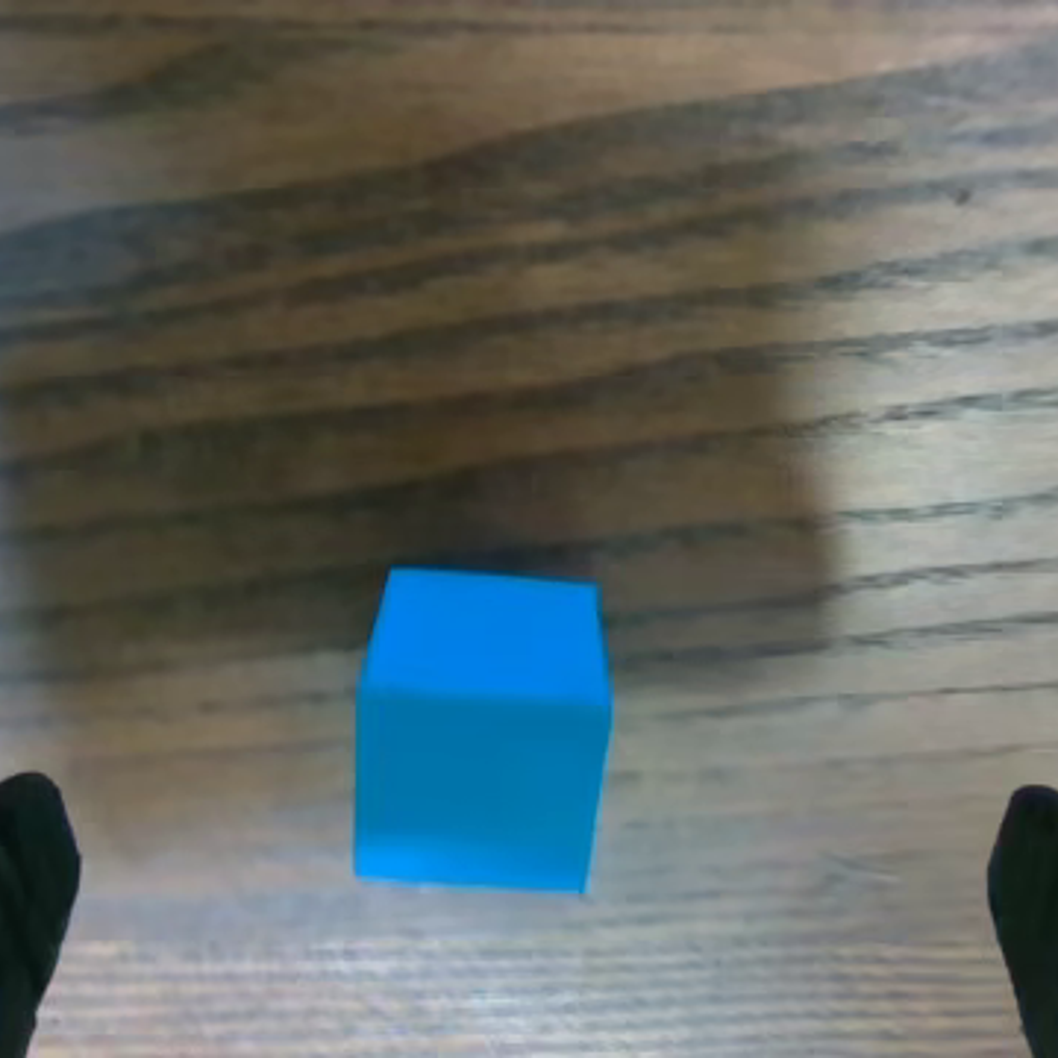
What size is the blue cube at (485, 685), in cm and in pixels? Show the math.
Real span ≈ 3.5 cm
Opposite edges: (477, 885), (490, 574)
Span in the image = √((490 - 477)² + (885 - 574)²) = 311 px
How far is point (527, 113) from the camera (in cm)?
9.7
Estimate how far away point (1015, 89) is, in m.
0.097
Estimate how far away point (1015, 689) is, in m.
0.126
